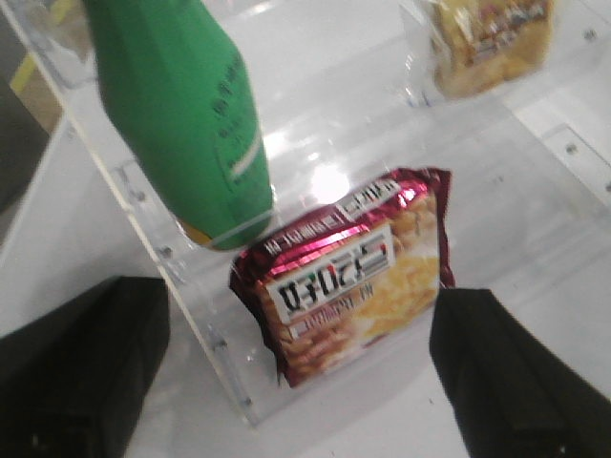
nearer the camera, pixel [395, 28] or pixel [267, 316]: Pixel [267, 316]
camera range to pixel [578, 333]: 35 centimeters
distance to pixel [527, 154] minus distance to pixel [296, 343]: 15 centimeters
